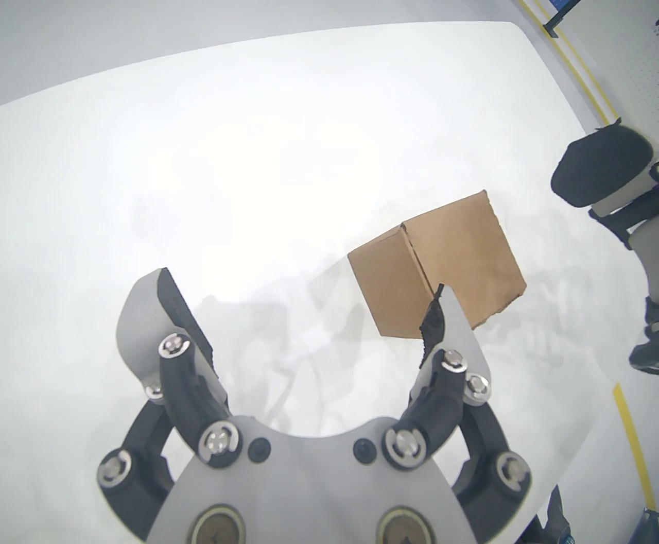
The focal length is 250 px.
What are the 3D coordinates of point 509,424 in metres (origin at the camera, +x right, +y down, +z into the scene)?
(0.210, 0.160, 0.251)

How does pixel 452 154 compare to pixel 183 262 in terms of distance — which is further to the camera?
pixel 452 154

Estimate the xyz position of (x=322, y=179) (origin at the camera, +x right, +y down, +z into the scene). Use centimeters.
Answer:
(0.7, -9.0, 22.7)

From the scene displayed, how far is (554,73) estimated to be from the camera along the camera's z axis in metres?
1.639

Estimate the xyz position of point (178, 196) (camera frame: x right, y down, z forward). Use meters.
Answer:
(-0.106, -0.062, 0.188)

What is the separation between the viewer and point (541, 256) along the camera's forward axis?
0.307 meters

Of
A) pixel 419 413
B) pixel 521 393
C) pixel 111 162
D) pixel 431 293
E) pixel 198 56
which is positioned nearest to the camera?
pixel 419 413

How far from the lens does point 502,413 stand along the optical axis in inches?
9.84

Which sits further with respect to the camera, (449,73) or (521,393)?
(449,73)

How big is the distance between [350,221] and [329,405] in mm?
160

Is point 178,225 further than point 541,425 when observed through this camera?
No

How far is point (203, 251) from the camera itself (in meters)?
0.187

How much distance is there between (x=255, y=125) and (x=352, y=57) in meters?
0.152

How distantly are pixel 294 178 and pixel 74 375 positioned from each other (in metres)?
0.218

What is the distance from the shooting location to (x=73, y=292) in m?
0.158

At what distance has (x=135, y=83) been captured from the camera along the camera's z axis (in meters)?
0.189

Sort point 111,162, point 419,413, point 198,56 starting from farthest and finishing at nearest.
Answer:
1. point 198,56
2. point 111,162
3. point 419,413

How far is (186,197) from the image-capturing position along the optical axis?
18.9 centimetres

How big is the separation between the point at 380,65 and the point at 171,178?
0.872ft

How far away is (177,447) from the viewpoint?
0.534 ft

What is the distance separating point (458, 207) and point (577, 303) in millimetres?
322

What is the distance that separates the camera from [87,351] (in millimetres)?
156

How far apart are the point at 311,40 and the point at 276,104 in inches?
3.89
